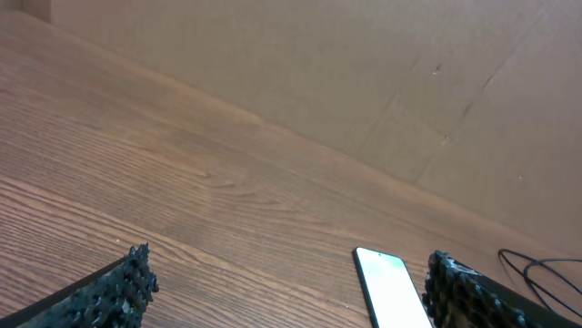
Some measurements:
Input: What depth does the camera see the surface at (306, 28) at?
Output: Around 0.547 meters.
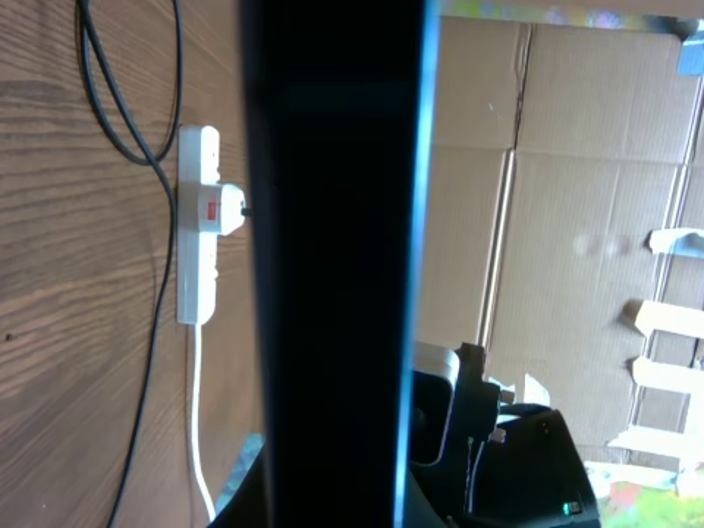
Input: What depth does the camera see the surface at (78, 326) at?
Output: Around 0.318 meters.
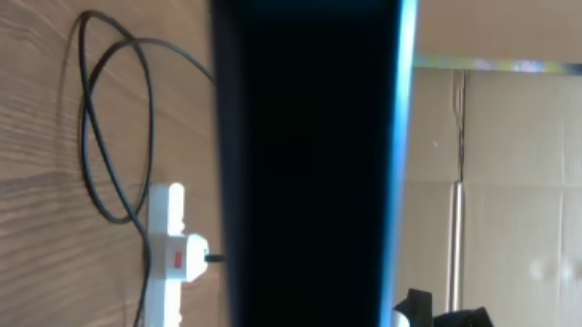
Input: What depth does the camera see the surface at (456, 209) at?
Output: Around 0.947 meters.
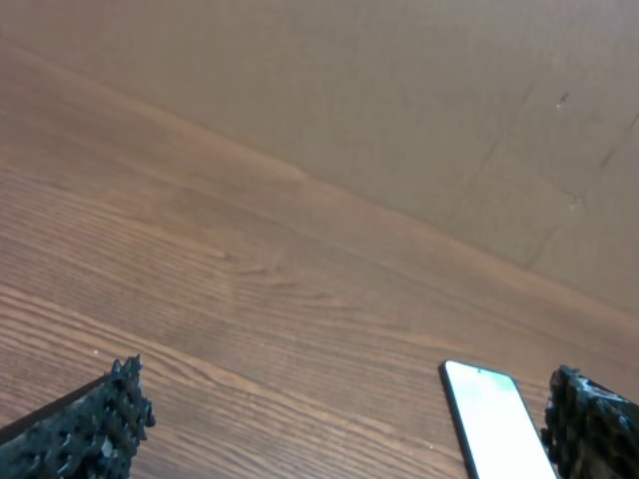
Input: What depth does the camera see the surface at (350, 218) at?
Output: Around 0.551 meters.
